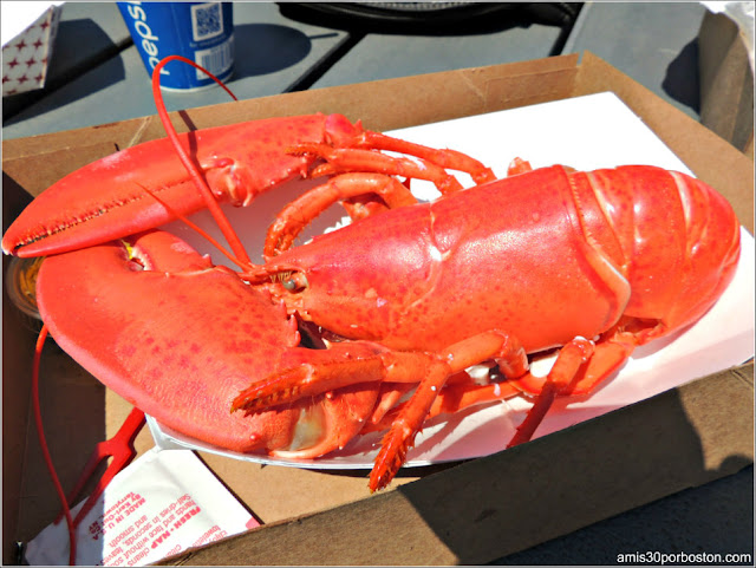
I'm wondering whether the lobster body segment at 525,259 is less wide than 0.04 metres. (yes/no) No
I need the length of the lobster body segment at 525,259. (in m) 0.184 metres
